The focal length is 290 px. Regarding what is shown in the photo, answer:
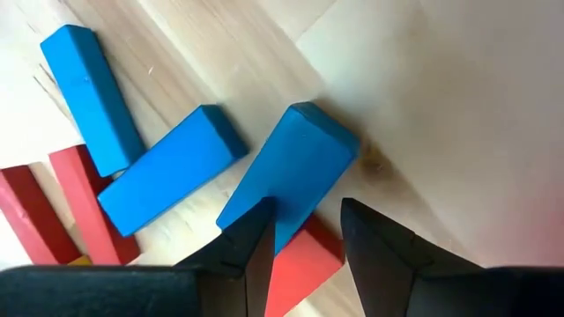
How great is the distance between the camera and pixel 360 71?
0.113 meters

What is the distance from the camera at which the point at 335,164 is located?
93 millimetres

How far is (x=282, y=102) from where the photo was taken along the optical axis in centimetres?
12.5

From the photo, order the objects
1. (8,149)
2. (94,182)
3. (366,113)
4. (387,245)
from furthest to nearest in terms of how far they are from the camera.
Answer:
(8,149) → (94,182) → (366,113) → (387,245)

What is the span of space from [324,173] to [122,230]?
0.114 m

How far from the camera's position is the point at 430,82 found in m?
0.107

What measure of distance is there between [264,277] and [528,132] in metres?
0.105

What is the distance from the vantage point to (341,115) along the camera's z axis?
0.119 metres

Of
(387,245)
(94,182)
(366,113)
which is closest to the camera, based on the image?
(387,245)

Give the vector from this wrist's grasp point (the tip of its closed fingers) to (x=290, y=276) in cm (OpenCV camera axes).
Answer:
(-0.8, 3.1, 1.5)

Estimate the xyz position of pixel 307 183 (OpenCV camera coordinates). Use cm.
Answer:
(0.8, 0.8, 9.7)

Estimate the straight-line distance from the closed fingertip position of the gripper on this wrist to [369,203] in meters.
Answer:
0.031

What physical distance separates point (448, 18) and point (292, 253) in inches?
4.24

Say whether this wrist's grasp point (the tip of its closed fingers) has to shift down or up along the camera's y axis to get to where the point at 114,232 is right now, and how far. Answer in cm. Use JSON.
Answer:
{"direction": "down", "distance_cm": 2.0}

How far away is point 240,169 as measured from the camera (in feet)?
0.455

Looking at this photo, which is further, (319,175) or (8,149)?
(8,149)

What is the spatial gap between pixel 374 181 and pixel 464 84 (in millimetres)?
50

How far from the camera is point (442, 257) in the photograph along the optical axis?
0.062 meters

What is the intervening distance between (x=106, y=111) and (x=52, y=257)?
4.07 inches

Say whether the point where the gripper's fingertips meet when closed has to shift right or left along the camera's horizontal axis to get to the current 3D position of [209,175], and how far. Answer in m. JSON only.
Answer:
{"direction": "left", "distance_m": 0.043}

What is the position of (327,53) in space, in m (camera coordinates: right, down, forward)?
(0.017, -0.044, 0.115)

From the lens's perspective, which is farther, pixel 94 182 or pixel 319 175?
pixel 94 182

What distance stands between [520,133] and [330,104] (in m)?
0.070

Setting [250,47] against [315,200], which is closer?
[315,200]

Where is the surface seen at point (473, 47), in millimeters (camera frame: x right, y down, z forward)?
(67, -41, 100)

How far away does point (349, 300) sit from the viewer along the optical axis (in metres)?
0.138

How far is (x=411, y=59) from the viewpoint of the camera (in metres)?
0.107
